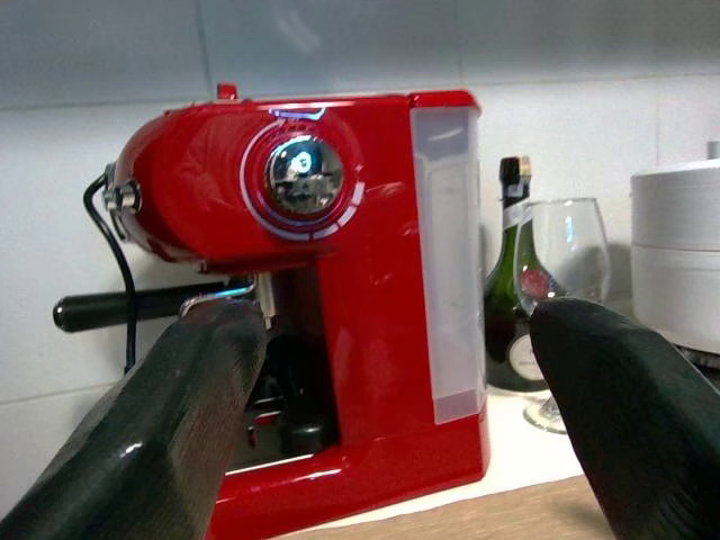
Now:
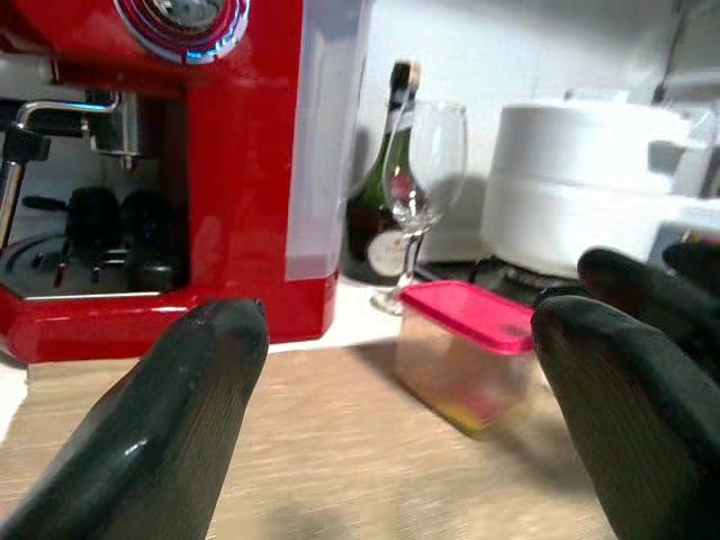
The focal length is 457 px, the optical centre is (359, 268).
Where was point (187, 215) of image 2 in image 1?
[330, 375]
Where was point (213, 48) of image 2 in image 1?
[336, 221]
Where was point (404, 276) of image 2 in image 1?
hidden
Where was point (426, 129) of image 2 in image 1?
[554, 222]
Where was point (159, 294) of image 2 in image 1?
[312, 456]
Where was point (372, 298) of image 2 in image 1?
[526, 411]
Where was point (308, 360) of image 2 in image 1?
[476, 515]
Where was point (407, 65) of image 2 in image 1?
[516, 159]
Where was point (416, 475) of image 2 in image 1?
out of view
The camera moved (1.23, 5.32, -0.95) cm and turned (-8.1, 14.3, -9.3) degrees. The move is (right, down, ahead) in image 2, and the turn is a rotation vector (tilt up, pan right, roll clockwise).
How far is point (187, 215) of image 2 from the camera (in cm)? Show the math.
In image 1: (330, 375)
Lens distortion: small
With the camera's turn undone = (330, 375) rotated by (8.1, -14.3, 9.3) degrees = (201, 297)
Shift in y = 297 − 215 = 82 px
Pixels from centre = 297 − 268 = 29 px
Depth = (focal length × move down − pixels from centre × move ahead) ÷ shift = (457 × 5.32 − 29 × (-0.95)) ÷ 82 = (2431.24 − (-27.55)) ÷ 82 = 2458.79 ÷ 82 = 30.0 cm
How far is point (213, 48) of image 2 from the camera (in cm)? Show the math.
In image 1: (336, 221)
Lens distortion: small
With the camera's turn undone = (336, 221) rotated by (8.1, -14.3, 9.3) degrees = (230, 138)
Shift in y = 138 − 48 = 90 px
Pixels from centre = 138 − 268 = -130 px
Depth = (focal length × move down − pixels from centre × move ahead) ÷ shift = (457 × 5.32 − (-130) × (-0.95)) ÷ 90 = (2431.24 − 123.5) ÷ 90 = 2307.74 ÷ 90 = 25.6 cm
